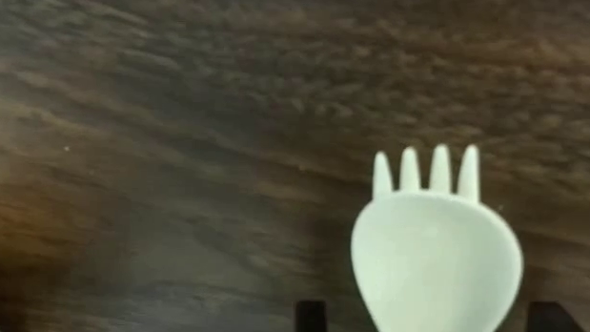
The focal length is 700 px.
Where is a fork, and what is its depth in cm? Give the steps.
Position in the image: (437, 259)
Edge pixels: (376, 325), (511, 303)
Span in the image = √((511 - 376)² + (325 - 303)²) = 137 px
Physical span ≈ 3.1 cm
Distance = focal length · physical span / span in the image = 700 · 3.1 / 137 = 15.8 cm
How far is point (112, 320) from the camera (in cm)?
19.2
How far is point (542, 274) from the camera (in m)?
0.168
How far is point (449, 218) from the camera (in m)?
0.156
